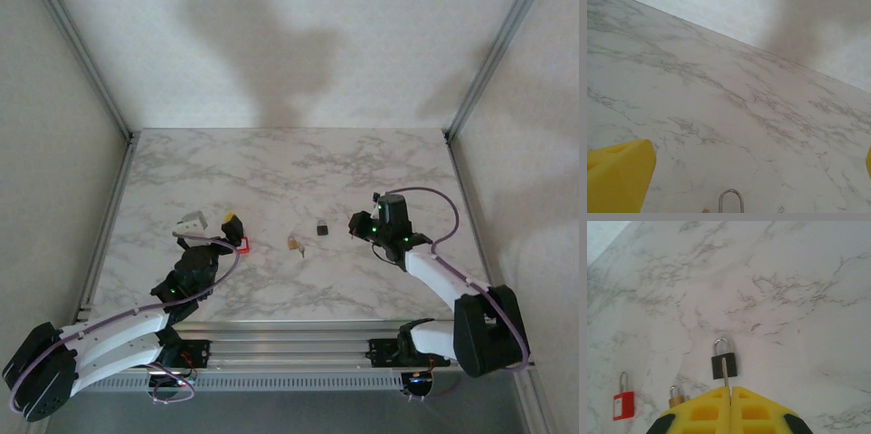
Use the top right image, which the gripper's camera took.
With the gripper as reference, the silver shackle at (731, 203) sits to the left.
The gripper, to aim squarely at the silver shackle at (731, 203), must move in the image down.
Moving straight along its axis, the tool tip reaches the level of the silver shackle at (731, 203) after eight centimetres.
